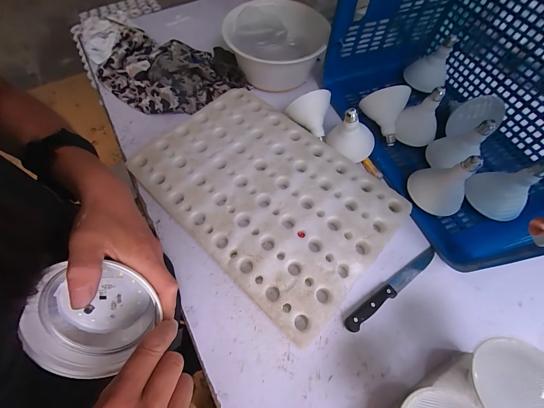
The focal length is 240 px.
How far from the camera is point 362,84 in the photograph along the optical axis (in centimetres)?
67.4

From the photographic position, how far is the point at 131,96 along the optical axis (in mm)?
677

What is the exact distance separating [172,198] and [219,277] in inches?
7.77

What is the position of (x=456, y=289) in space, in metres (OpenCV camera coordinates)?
(0.354, 0.164, 0.453)

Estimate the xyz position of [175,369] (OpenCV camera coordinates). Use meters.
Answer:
(-0.070, 0.120, 0.171)

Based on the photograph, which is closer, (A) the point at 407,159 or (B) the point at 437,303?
(B) the point at 437,303

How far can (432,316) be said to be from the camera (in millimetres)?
440

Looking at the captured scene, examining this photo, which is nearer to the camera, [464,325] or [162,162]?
[464,325]

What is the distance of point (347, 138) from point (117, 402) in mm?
547

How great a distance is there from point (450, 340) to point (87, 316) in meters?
0.554

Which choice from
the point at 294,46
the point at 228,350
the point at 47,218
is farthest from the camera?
the point at 294,46

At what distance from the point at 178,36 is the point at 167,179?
0.600 meters

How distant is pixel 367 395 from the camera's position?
38.4 cm

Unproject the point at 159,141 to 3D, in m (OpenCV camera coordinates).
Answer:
(-0.272, -0.151, 0.571)

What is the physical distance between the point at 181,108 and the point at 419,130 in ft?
1.987

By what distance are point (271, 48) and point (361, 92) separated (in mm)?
279

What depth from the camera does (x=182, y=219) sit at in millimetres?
490

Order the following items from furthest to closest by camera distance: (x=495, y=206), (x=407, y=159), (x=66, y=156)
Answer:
(x=407, y=159), (x=495, y=206), (x=66, y=156)

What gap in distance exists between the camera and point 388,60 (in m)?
0.656

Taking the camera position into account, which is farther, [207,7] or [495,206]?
[207,7]

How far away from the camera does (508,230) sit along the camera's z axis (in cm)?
48.0

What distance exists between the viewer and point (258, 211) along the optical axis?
0.493 m

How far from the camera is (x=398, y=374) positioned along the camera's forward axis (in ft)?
1.300
